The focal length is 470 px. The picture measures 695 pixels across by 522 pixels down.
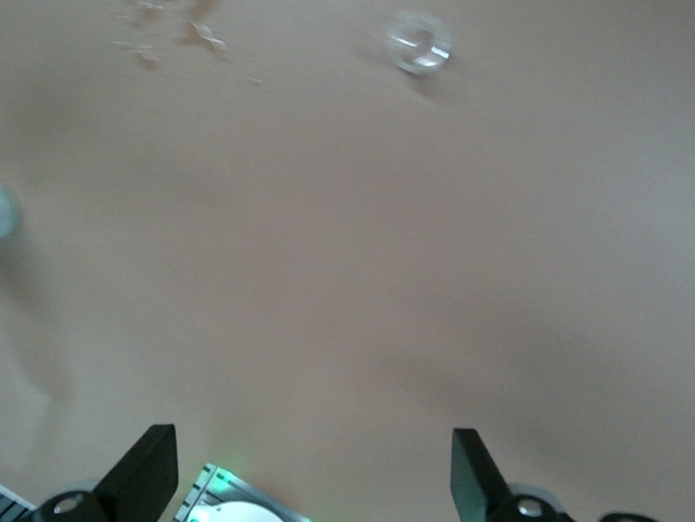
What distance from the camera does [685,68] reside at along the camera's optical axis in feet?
1.424

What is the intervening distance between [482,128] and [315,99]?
0.577 feet

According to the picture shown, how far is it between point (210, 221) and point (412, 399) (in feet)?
1.068

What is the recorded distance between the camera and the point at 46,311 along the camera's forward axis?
63.3 centimetres

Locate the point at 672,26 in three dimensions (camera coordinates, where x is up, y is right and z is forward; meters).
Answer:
(0.214, 0.296, 0.427)

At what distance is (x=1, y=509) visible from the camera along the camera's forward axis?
75.2cm

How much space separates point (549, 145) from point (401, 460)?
0.418 m

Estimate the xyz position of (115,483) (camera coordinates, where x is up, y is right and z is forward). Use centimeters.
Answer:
(-5.4, -5.7, 11.4)

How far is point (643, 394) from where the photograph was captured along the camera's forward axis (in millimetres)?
524

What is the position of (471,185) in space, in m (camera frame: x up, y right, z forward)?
(0.079, 0.130, 0.496)

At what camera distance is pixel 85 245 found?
1.955 feet

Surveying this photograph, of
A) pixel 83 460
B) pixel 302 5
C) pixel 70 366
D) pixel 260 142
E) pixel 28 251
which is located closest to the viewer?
pixel 302 5

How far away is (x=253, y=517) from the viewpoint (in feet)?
2.115

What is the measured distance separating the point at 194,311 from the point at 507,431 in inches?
16.30

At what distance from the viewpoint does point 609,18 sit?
43.4 centimetres

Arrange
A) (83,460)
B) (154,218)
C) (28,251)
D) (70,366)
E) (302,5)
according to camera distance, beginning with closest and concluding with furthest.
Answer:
(302,5), (154,218), (28,251), (70,366), (83,460)

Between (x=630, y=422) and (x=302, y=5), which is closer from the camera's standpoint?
(x=302, y=5)

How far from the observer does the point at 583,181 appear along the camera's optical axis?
47.6 cm

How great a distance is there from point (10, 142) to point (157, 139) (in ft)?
0.644

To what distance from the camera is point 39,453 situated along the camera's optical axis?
70.6 cm

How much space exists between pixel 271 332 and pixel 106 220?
24.6cm

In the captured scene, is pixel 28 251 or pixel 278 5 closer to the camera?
pixel 278 5

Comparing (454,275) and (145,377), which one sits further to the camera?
(145,377)
